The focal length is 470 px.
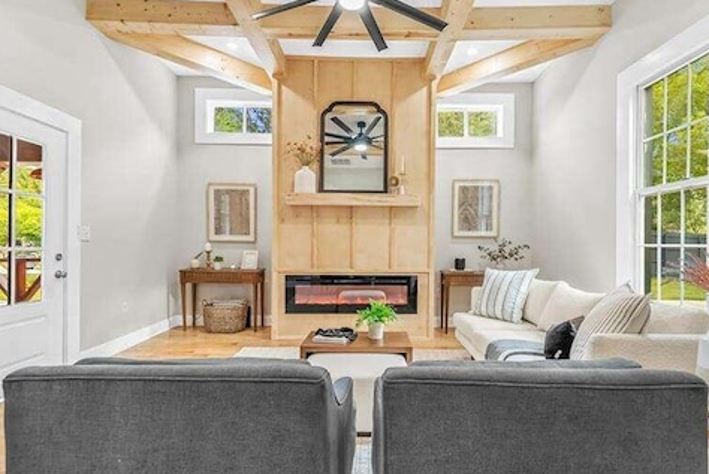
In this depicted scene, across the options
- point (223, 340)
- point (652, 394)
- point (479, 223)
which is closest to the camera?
point (652, 394)

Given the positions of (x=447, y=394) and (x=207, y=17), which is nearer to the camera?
(x=447, y=394)

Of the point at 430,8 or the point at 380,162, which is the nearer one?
the point at 430,8

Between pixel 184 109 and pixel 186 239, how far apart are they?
5.58ft

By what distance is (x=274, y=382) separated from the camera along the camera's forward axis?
3.74 feet

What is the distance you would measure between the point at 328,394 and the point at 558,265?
4.74 metres

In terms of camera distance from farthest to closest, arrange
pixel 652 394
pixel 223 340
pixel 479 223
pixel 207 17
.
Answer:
pixel 479 223 → pixel 223 340 → pixel 207 17 → pixel 652 394

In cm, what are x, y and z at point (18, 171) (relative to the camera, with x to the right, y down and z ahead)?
(-240, -47, 343)

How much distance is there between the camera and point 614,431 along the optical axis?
1.09 meters

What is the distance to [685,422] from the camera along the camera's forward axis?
1.09 m

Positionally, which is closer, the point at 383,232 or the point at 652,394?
the point at 652,394

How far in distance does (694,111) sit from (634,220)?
0.97 metres

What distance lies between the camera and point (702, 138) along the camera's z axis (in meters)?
3.09

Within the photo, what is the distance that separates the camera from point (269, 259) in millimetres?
6236

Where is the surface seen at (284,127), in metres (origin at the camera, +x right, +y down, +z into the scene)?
(-0.78, -1.22, 5.32)

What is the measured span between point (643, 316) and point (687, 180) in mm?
1438

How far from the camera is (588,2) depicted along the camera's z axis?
4.10 m

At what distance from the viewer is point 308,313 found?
5216mm

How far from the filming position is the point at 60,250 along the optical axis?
12.6 feet

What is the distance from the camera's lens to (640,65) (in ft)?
12.0

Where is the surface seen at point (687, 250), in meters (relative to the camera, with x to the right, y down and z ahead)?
(2.35, 0.10, 3.22)

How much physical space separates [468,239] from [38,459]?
554 centimetres

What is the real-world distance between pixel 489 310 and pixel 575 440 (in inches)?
126
